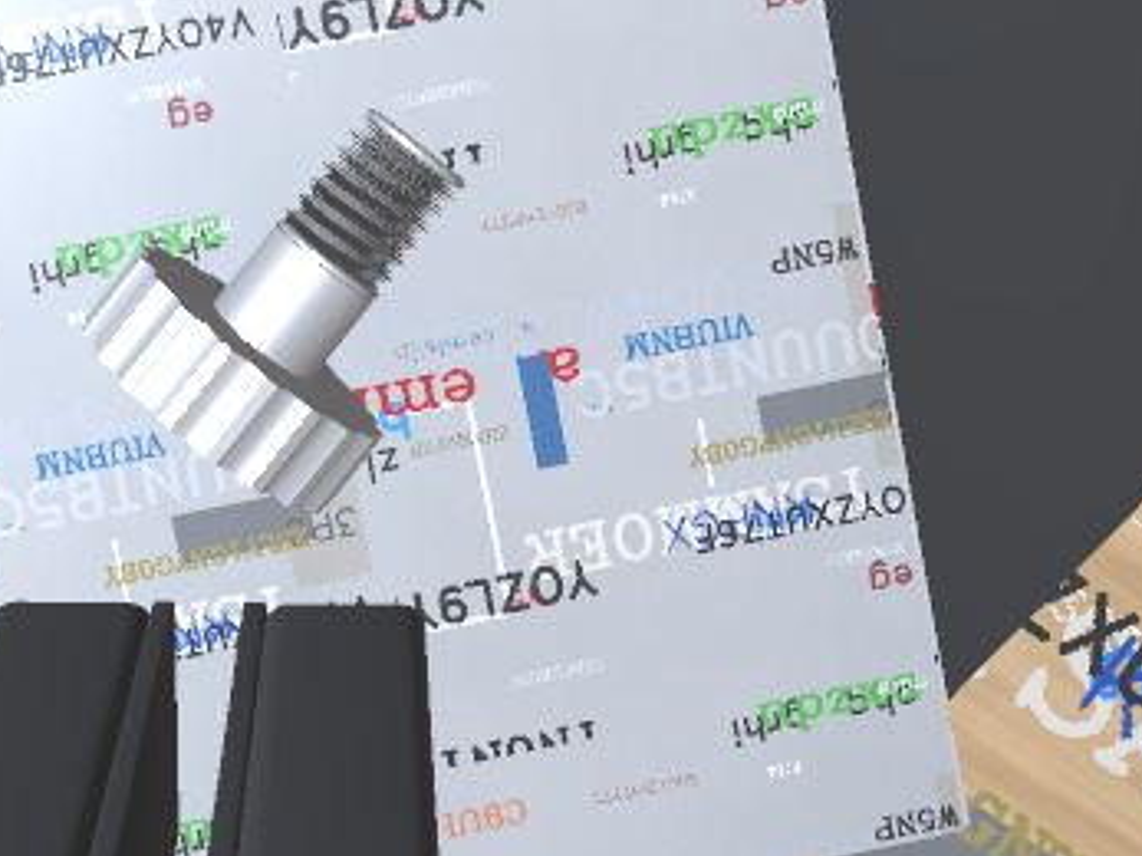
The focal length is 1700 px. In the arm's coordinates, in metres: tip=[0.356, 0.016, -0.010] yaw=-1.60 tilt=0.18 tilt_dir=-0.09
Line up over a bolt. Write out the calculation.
Bolt: at (274, 324)
Going straight down, the gripper lands at: (267, 441)
Gap right in the picture ≈ 0.000 m
Gap up in the picture ≈ 0.012 m
Picture right, in the arm's axes = (cos(yaw), sin(yaw)) = (cos(-1.60), sin(-1.60)) = (-0.029, -1.000)
Picture up, in the arm's axes = (-sin(yaw), cos(yaw)) = (1.000, -0.029)
Move = gap right · picture right + gap up · picture up = 0.000 · (-0.029, -1.000) + 0.012 · (1.000, -0.029) = (0.012, 0.000) m
Goal = tip + move = (0.356, 0.016) + (0.012, 0.000) = (0.368, 0.016) m
Length of the move = √(0.012² + 0.000²) = 0.012 m
Lined up already (within 0.02 m)? 0.012 < 0.02, so yes
